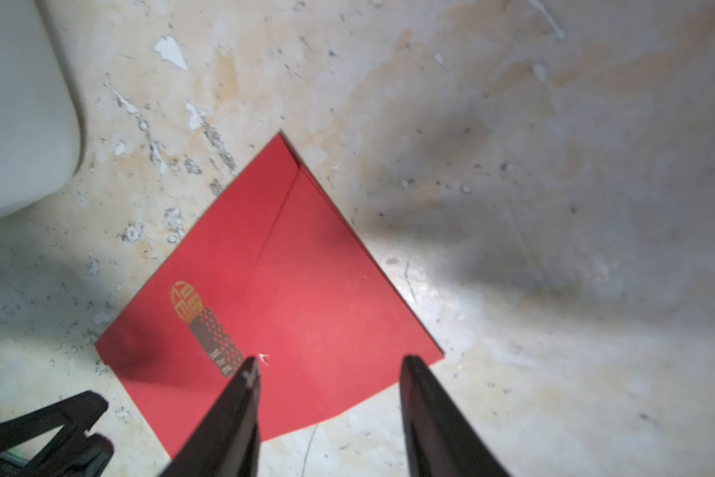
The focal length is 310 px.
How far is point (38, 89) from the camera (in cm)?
15.6
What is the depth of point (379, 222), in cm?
12.4
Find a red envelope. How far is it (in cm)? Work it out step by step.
Position in the image: (297, 272)
Edge pixels: (184, 238), (320, 422)
Span in the image = √((320 - 184)² + (422 - 238)²) = 229 px
Physical span ≈ 11.5 cm
Depth = focal length × physical span / span in the image = 310 × 11.5 / 229 = 15.6 cm
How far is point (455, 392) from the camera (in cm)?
12.9
